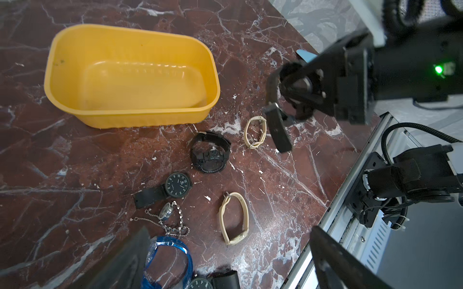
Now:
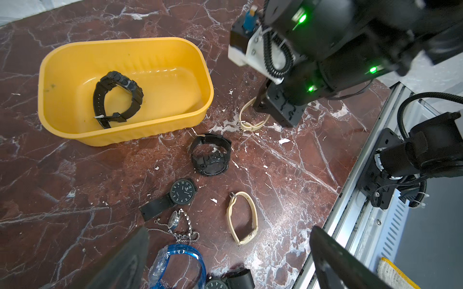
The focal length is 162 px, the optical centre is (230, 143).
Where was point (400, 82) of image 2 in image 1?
[389, 112]
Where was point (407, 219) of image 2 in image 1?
[388, 240]
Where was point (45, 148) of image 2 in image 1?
[41, 122]
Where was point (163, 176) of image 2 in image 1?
[160, 167]
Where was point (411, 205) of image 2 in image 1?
[392, 227]
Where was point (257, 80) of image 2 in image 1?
[260, 90]
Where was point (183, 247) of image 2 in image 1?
[172, 239]
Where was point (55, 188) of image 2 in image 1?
[46, 164]
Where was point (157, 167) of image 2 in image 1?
[154, 158]
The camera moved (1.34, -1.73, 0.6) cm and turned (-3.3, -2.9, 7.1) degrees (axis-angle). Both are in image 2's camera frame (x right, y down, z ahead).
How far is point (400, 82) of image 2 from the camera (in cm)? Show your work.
Same point in image 1: (389, 112)
Lens distortion: small
Without the rotation = (389, 112) rotated by (3.3, 2.9, -7.1) degrees = (403, 79)
Parallax in x = 403 - 400 = 3 px, too small to triangulate
Estimated depth ~ 52.2 cm
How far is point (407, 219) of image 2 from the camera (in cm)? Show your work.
Same point in image 1: (388, 240)
Lens distortion: small, but non-square pixels can throw off triangulation
Estimated depth ~ 34.1 cm
